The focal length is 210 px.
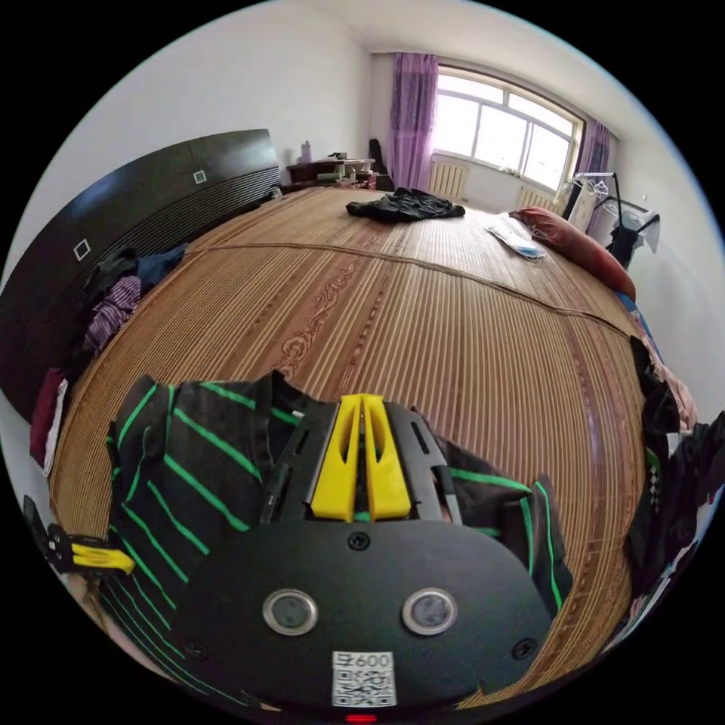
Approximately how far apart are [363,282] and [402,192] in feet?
3.18

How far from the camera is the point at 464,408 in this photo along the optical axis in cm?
27.0

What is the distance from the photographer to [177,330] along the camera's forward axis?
1.229 ft

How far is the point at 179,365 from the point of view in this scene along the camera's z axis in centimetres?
32.0

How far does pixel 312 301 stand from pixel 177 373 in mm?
297

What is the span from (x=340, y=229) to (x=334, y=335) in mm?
497

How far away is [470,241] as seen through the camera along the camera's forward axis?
2.027 feet

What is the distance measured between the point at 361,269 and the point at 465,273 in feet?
0.86

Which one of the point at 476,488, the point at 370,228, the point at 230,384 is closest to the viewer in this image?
the point at 476,488

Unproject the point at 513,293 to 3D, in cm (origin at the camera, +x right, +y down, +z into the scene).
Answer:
(39.1, -18.8, 43.2)

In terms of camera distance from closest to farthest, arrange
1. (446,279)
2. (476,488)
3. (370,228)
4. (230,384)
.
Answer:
(476,488) → (230,384) → (446,279) → (370,228)

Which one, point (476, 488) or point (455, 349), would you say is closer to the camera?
point (476, 488)

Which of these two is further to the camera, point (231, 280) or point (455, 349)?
point (231, 280)

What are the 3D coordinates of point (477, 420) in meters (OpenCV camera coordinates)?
(0.164, 0.070, 0.260)

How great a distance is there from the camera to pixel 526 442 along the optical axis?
23.7 centimetres

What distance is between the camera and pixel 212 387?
0.941 feet

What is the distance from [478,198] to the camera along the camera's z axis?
101.78 inches

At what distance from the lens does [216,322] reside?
0.38m

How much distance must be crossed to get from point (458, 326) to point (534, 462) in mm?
258

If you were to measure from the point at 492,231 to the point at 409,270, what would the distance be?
2.140ft

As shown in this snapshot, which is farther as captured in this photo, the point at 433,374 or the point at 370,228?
the point at 370,228

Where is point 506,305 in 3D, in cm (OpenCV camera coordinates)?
(33.6, -14.3, 40.2)

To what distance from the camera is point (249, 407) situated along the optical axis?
0.27 m
